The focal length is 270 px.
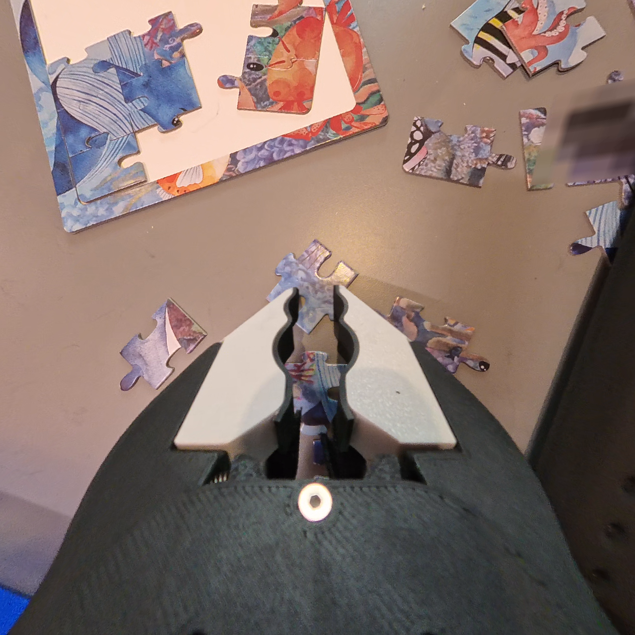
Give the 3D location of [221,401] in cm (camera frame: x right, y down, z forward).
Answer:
(-2.6, 2.3, 7.3)

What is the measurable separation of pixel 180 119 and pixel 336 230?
12.5 centimetres

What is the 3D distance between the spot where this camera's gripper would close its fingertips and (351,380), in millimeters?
81

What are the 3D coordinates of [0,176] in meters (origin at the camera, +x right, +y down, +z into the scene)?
(-0.214, -0.095, 0.180)

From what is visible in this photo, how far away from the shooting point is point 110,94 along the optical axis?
0.176 m

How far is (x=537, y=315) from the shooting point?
0.484ft

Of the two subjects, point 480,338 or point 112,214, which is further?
point 112,214

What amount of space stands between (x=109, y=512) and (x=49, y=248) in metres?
0.202

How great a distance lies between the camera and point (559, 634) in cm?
3.6

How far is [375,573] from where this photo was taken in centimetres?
4.1

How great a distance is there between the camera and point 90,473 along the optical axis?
0.166 m

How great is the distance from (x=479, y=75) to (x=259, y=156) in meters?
0.138

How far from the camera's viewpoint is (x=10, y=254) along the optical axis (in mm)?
177

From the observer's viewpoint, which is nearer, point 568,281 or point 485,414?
point 485,414

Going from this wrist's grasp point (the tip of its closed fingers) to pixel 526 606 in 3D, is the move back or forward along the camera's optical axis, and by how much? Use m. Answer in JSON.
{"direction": "back", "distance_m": 0.113}

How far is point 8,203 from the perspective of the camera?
7.04 inches

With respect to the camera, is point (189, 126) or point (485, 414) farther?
point (189, 126)

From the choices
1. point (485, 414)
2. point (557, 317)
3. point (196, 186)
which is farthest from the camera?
point (196, 186)

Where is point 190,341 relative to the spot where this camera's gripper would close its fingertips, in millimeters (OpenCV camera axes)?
(-78, 30, 12)

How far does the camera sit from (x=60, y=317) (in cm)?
17.2

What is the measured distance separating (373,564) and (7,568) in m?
0.267

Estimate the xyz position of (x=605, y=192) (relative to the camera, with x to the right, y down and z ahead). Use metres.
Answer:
(0.158, -0.069, 0.147)

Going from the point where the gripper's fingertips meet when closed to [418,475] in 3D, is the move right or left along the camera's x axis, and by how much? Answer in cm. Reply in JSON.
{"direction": "right", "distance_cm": 2.2}

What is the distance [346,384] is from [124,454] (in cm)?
5.6

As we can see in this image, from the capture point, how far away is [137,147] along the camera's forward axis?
0.172 metres

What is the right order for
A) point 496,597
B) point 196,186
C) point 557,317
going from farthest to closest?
point 196,186, point 557,317, point 496,597

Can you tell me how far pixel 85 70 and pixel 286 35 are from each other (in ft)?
0.448
